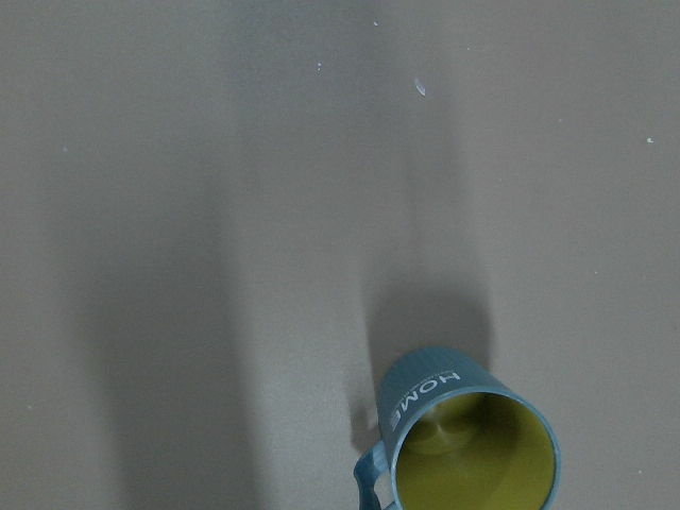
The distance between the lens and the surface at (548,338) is 13.3 in.
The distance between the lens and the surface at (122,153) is 12.5 in.
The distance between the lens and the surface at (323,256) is 12.9 in.
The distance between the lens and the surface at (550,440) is 9.5 in.
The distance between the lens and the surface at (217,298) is 12.8 in.
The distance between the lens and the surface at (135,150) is 12.5 in.
